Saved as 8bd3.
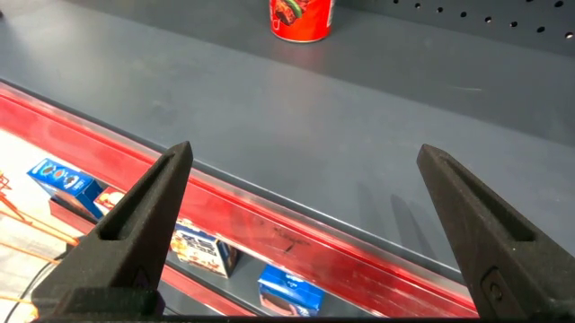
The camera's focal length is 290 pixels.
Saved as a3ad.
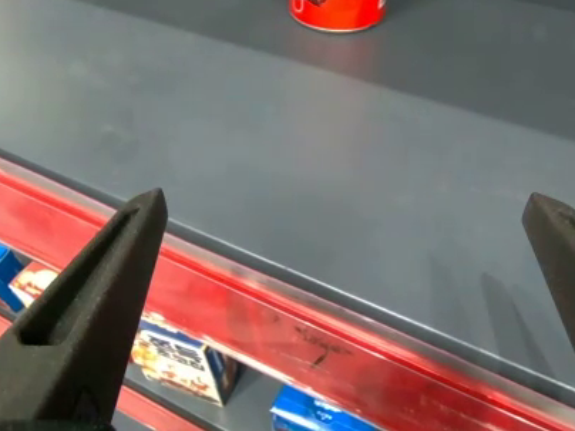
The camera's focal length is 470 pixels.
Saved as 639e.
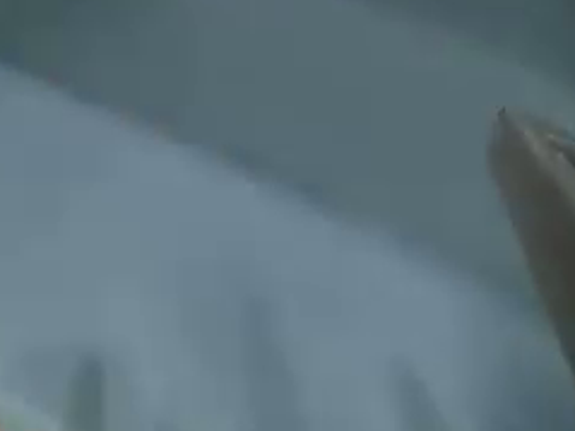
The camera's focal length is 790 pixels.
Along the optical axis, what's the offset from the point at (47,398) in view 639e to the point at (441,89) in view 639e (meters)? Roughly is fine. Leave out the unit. 0.15
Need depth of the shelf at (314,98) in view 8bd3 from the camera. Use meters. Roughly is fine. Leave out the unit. 0.24
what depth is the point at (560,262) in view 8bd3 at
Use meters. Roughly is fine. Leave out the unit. 0.07
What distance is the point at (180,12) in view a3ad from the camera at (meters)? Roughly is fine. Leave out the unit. 0.31
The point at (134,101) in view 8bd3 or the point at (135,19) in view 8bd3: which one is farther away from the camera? point at (135,19) in view 8bd3
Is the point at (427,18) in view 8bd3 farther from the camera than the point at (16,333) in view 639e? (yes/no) yes
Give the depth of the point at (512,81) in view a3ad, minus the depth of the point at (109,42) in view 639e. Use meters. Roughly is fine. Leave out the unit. -0.14
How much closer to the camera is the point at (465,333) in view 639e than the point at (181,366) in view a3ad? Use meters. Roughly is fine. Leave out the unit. 0.15
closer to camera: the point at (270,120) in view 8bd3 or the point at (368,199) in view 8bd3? point at (368,199) in view 8bd3
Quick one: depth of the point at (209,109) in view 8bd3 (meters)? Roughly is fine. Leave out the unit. 0.23
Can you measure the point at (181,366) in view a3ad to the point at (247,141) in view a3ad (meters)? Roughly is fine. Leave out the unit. 0.32
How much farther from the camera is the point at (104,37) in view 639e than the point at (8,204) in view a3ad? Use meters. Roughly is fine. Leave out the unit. 0.18
